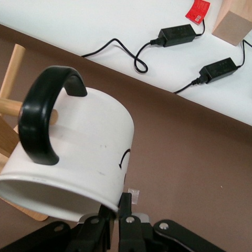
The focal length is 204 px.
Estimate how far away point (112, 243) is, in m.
0.393
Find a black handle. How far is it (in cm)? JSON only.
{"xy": [40, 120], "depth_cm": 9.9}
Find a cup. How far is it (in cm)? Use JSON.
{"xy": [87, 146], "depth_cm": 14.0}
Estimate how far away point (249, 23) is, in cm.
60.4
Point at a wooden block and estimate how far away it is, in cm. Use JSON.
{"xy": [234, 21], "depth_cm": 61.3}
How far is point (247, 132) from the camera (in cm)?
55.3
